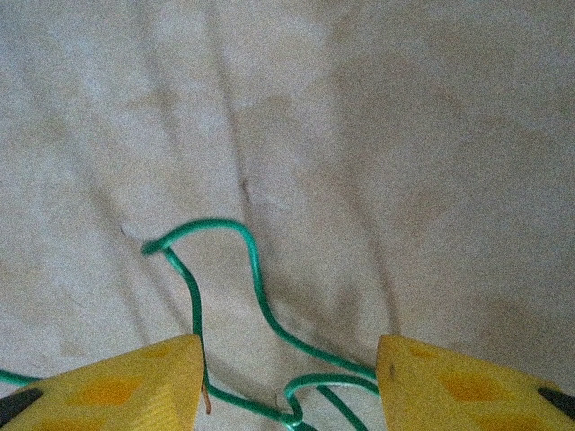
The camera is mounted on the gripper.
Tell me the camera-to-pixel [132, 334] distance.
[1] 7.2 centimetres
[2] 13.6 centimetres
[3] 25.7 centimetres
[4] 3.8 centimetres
2
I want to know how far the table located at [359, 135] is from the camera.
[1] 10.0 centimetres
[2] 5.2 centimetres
1
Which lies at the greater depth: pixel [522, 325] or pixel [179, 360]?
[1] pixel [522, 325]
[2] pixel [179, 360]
1
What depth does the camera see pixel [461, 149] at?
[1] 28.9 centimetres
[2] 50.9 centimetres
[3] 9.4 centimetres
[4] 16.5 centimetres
3
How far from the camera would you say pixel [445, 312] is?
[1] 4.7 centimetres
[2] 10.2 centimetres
2
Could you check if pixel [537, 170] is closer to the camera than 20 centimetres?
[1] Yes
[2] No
1
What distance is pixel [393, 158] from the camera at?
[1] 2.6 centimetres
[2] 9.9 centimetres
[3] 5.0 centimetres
2
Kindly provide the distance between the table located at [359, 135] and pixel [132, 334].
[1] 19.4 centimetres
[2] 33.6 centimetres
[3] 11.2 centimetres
3
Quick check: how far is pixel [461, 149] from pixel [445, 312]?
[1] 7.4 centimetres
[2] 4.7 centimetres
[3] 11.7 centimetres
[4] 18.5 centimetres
2
